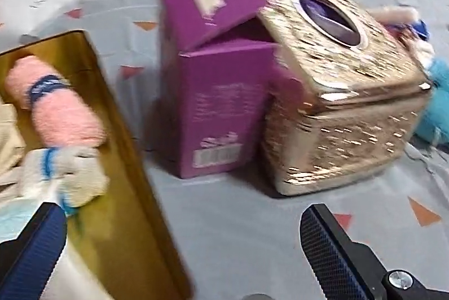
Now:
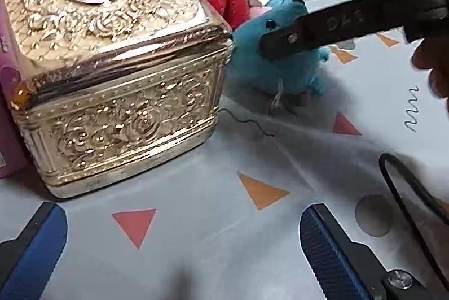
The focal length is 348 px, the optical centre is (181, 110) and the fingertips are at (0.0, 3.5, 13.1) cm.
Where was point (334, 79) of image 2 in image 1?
out of view
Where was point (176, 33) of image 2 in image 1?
[407, 82]
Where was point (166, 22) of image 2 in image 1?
[400, 73]
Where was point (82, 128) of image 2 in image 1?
[335, 138]
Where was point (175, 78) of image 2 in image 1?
[399, 115]
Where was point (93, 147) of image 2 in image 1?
[332, 155]
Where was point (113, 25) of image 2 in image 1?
[370, 68]
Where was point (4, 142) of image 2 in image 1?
[247, 141]
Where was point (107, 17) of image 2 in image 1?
[363, 61]
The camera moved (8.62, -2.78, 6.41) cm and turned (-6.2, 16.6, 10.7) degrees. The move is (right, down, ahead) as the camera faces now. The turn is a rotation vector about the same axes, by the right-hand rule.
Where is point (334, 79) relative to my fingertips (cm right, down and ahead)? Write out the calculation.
Same point in image 1: out of view, so can't triangulate
Depth by eye ≈ 30.1 cm
Right of the camera ≈ 14.2 cm
Down from the camera ≈ -2.9 cm
From the fingertips = (right, down, depth) - fingertips = (14.2, -2.9, 30.1) - (0.0, 3.5, 13.1) = (14.2, -6.4, 17.0) cm
Is that point where the fingertips would close? no
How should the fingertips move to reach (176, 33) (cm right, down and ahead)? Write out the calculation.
Same point in image 1: (407, 82)
Lens distortion: too large to triangulate
Depth by eye ≈ 17.0 cm
Right of the camera = (x - centre x) × depth / focal length = (176 - 181) × 17.0 / 348 = -0.2 cm
Down from the camera = (y - centre y) × depth / focal length = (33 - 110) × 17.0 / 348 = -3.8 cm
From the fingertips = (right, down, depth) - fingertips = (-0.2, -3.8, 17.0) - (0.0, 3.5, 13.1) = (-0.2, -7.3, 3.9) cm
Is that point where the fingertips would close? no
